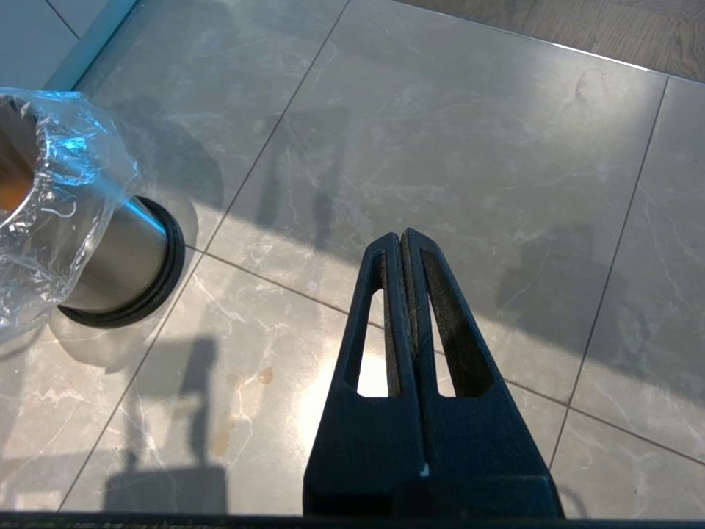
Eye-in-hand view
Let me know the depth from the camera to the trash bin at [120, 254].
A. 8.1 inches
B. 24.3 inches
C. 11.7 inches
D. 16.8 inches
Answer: B
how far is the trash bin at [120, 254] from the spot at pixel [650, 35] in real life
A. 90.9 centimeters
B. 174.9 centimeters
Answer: A
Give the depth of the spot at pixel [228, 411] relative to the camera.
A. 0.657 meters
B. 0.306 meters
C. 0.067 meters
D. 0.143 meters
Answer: A
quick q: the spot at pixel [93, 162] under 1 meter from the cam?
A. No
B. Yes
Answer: B
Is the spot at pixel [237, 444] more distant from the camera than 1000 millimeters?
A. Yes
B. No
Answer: B
